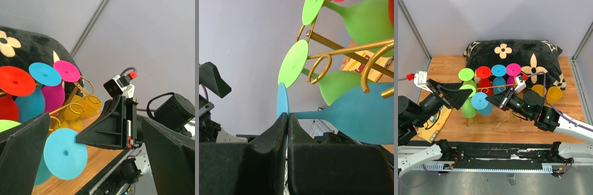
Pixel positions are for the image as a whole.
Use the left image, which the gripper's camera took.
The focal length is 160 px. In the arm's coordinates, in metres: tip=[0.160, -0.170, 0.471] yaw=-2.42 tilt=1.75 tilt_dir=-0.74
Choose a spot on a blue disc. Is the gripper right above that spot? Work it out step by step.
Blue disc: pixel (65, 153)
Where the gripper would land: (49, 168)
Gap right in the image ≈ 0.018 m
Gap up in the image ≈ 0.031 m
Image right, in the arm's axes = (cos(yaw), sin(yaw)) = (cos(-2.42), sin(-2.42)) = (-0.751, -0.661)
Image up, in the arm's axes = (-sin(yaw), cos(yaw)) = (0.661, -0.751)
Move = gap right · image right + gap up · image up = 0.018 · (-0.751, -0.661) + 0.031 · (0.661, -0.751) = (0.007, -0.035) m
Target = tip + move = (0.160, -0.170) + (0.007, -0.035) = (0.167, -0.205) m
Length of the move = √(0.007² + (-0.035)²) = 0.036 m
Lined up (within 0.02 m)? 0.036 ≥ 0.02, so no
